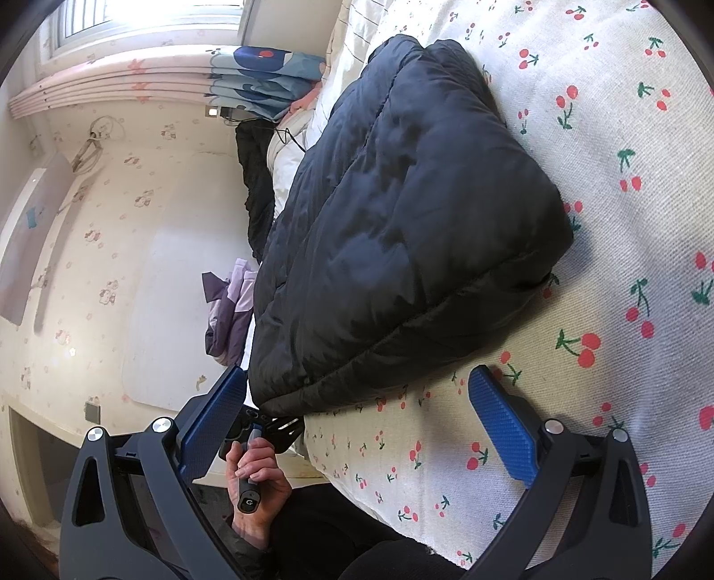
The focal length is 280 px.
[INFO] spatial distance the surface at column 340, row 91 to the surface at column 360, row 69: 11.3 centimetres.
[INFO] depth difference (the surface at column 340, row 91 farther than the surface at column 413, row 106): 49.7 centimetres.
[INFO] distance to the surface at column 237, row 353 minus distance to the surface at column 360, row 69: 37.4 centimetres.
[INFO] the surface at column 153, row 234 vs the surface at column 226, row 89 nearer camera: The surface at column 226, row 89.
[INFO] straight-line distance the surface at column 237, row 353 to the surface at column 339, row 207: 85.2 centimetres.
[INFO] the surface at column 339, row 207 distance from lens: 17.2 centimetres.
